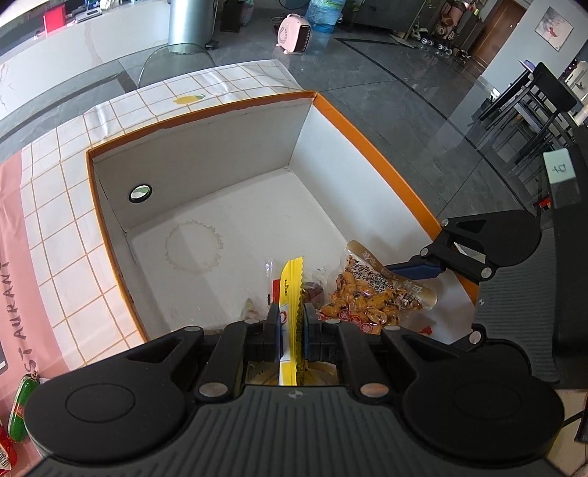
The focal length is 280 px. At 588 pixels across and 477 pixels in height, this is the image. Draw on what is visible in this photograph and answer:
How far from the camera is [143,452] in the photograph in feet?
0.115

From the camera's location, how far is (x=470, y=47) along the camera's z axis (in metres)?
3.140

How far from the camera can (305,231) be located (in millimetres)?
291

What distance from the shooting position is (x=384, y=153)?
1071mm

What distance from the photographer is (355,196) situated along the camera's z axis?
0.271 metres

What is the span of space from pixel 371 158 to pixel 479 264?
13.6 cm

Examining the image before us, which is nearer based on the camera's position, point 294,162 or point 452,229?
point 452,229

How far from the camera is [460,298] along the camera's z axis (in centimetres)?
20.0

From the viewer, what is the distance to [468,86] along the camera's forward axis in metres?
2.336

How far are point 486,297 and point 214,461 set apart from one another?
0.473ft

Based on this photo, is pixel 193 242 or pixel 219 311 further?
pixel 193 242

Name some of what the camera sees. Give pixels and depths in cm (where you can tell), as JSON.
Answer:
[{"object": "bag", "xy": [370, 294], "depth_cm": 21.6}, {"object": "yellow snack packet", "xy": [290, 294], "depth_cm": 12.9}, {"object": "green sausage-shaped snack", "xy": [20, 419]}, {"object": "red packet", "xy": [5, 452]}, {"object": "orange-rimmed white box", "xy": [370, 142]}]

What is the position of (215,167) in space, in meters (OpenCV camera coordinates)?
(-0.077, -0.076, 0.250)

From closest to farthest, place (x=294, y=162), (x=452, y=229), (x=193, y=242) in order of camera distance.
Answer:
1. (x=452, y=229)
2. (x=193, y=242)
3. (x=294, y=162)

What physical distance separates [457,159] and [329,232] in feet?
4.528

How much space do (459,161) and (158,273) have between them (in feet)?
5.067

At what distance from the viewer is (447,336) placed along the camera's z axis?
219mm

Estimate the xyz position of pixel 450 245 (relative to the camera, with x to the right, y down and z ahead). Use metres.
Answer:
(0.112, 0.000, 0.175)
